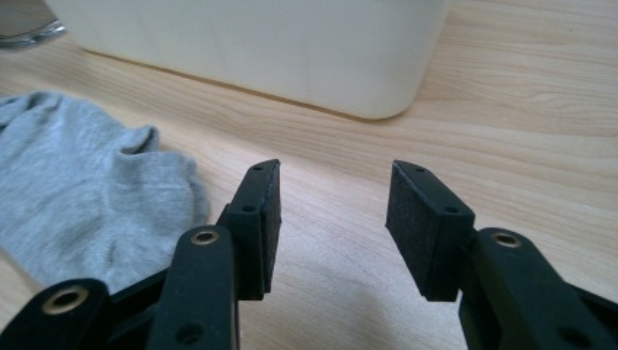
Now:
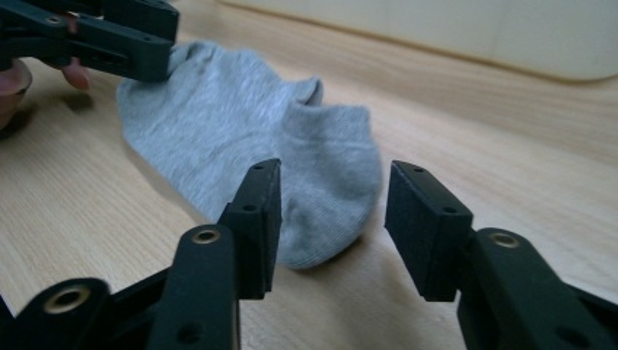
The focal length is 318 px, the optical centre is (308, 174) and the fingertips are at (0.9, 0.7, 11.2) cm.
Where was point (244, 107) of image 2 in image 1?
[79, 155]
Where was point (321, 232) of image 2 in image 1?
[131, 268]
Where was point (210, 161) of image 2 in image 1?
[39, 210]
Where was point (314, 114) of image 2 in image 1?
[129, 161]
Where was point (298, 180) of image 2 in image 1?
[125, 222]
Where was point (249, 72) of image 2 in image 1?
[87, 122]
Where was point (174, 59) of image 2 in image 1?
[11, 109]
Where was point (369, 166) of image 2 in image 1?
[178, 204]
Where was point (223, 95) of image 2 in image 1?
[63, 144]
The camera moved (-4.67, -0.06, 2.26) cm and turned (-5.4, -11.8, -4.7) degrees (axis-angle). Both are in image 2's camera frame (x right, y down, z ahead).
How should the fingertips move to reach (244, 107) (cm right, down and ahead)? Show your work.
Match in image 1: (79, 155)
Lens distortion: small
Corrected for the turn = (79, 155) rotated by (5.4, 11.8, 4.7) degrees = (168, 114)
Disparity in x = 168 - 244 = -76 px
Pixels from centre = 168 - 308 = -140 px
Depth = (focal length * move right - pixels from centre * move ahead) / disparity = (318 * (-4.67) - (-140) * 2.26) / (-76) = (-1485.06 - (-316.4)) / (-76) = -1168.66 / (-76) = 15.4 cm
Right of the camera = (x - centre x) * depth / focal length = (244 - 308) * 15.4 / 318 = -3.1 cm
Down from the camera = (y - centre y) * depth / focal length = (107 - 174) * 15.4 / 318 = -3.2 cm
From the fingertips = (right, down, depth) - fingertips = (-3.1, -3.2, 15.4) - (0.9, 0.7, 11.2) = (-4.0, -3.9, 4.2) cm
Between the fingers? no
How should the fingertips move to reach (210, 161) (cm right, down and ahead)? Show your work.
Match in image 1: (39, 210)
Lens distortion: small
Corrected for the turn = (39, 210) rotated by (5.4, 11.8, 4.7) degrees = (136, 160)
Disparity in x = 136 - 210 = -74 px
Pixels from centre = 136 - 308 = -172 px
Depth = (focal length * move right - pixels from centre * move ahead) / disparity = (318 * (-4.67) - (-172) * 2.26) / (-74) = (-1485.06 - (-388.72)) / (-74) = -1096.34 / (-74) = 14.8 cm
Right of the camera = (x - centre x) * depth / focal length = (210 - 308) * 14.8 / 318 = -4.6 cm
Down from the camera = (y - centre y) * depth / focal length = (161 - 174) * 14.8 / 318 = -0.6 cm
From the fingertips = (right, down, depth) - fingertips = (-4.6, -0.6, 14.8) - (0.9, 0.7, 11.2) = (-5.5, -1.3, 3.6) cm
Between the fingers? no
